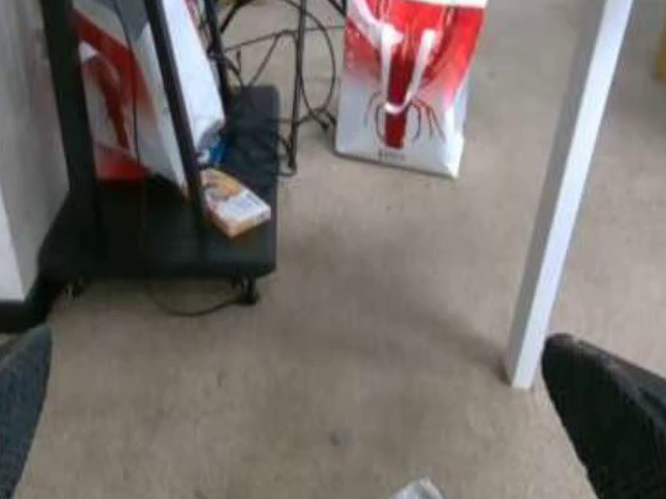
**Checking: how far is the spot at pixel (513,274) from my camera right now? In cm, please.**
Around 117.6 cm.

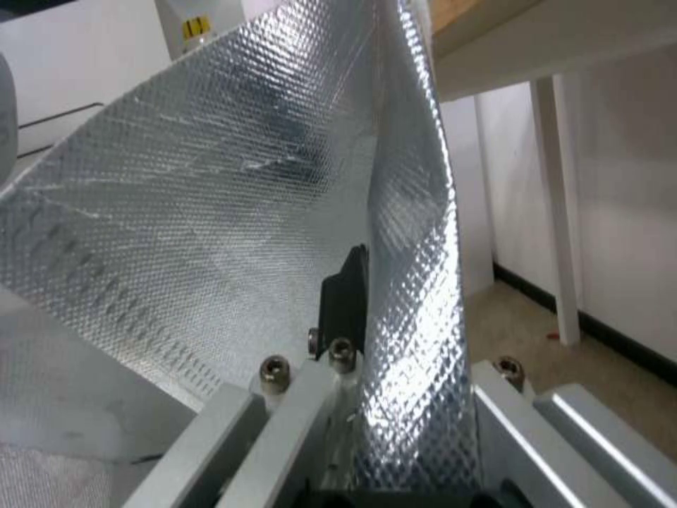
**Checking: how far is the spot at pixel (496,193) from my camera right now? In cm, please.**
Around 138.5 cm.

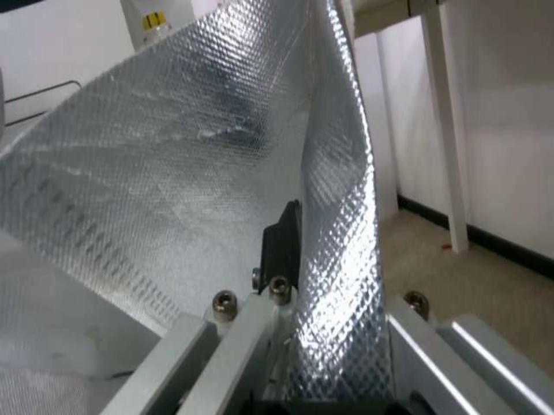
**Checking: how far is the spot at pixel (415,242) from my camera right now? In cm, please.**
Around 120.1 cm.

